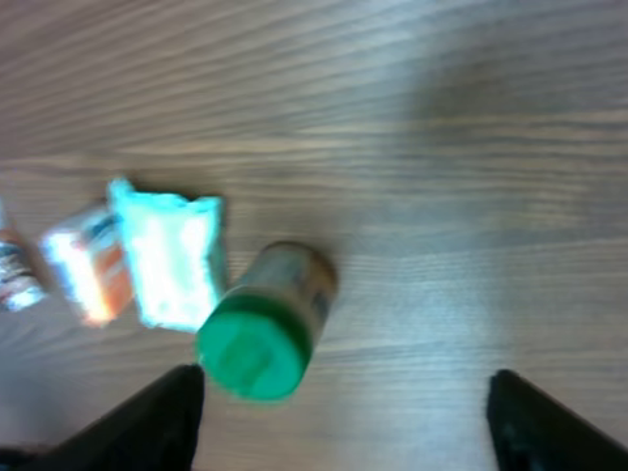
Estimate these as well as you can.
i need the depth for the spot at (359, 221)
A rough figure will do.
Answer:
about 28 cm
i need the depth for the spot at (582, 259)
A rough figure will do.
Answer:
about 24 cm
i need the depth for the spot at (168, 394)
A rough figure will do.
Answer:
about 8 cm
